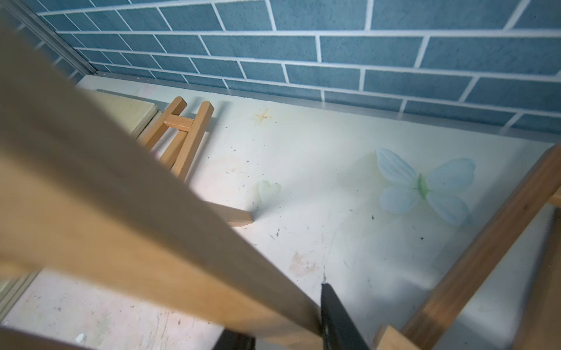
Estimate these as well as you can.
Q1. Camera view: the light-blue butterfly left or right of the gripper? Use a full sentence.
A1. From the hand's current position, the light-blue butterfly is to the right.

Q2. how far till the fingertips are even with the light-blue butterfly
(in centimetres) Use a full sentence.
A2. Counting only the direction the gripper points, the light-blue butterfly is ahead of the jaw tips by 14.6 cm.

